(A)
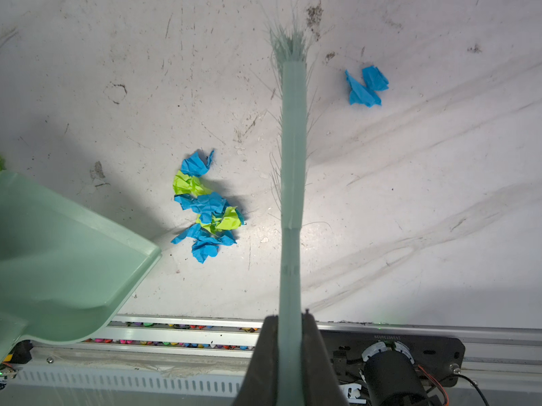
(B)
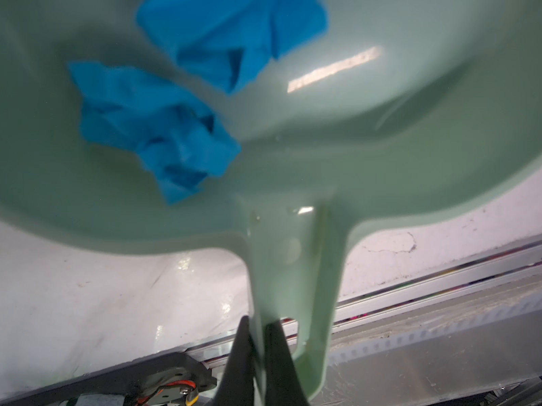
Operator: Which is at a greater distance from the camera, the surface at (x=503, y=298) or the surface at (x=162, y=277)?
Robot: The more distant is the surface at (x=503, y=298).
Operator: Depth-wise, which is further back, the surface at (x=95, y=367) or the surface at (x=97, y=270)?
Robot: The surface at (x=95, y=367), it's more distant.
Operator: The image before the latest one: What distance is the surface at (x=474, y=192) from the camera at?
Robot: Close to 9.3 inches.
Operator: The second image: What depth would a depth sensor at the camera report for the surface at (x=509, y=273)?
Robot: Around 7.0 inches.
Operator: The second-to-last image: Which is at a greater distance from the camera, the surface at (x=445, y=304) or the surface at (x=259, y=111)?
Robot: The surface at (x=445, y=304) is the farther one.
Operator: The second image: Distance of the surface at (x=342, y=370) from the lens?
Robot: Its depth is about 10.3 inches.
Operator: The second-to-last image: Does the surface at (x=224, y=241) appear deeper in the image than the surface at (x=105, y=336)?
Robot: No.
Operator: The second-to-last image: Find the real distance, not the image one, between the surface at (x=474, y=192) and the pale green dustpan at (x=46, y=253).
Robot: It comes to 18.4 inches.
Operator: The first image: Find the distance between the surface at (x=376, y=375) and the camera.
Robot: The depth is 10.5 inches.
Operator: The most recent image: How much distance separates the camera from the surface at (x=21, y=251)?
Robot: The surface at (x=21, y=251) sits about 3.6 inches away.
